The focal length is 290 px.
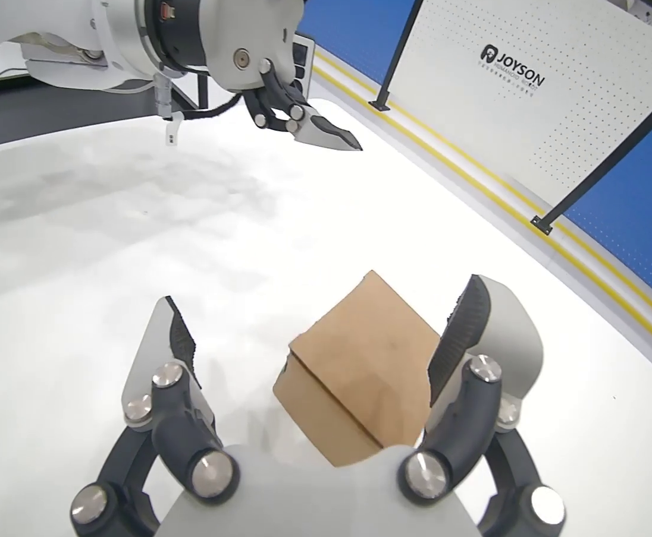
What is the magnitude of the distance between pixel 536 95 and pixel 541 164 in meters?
0.394

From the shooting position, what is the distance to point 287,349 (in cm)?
24.5

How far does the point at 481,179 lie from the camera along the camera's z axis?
1.820 meters

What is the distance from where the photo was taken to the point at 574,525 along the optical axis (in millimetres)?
214

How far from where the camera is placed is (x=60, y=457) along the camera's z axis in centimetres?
16.5

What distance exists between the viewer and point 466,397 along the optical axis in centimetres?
7.0

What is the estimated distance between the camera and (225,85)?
187 millimetres

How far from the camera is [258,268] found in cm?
28.5

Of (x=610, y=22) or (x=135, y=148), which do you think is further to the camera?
(x=610, y=22)

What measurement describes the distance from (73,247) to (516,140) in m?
2.132

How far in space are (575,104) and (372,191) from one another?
178.2cm

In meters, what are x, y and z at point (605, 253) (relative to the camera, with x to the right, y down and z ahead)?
(1.625, -0.078, 1.550)

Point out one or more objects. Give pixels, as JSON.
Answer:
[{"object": "carton", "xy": [363, 362]}]

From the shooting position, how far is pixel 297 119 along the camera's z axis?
0.193 m

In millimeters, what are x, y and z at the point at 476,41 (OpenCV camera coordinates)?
(904, -1365, 1594)

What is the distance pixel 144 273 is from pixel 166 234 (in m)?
0.047

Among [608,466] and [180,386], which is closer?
[180,386]

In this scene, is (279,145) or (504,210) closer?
(279,145)
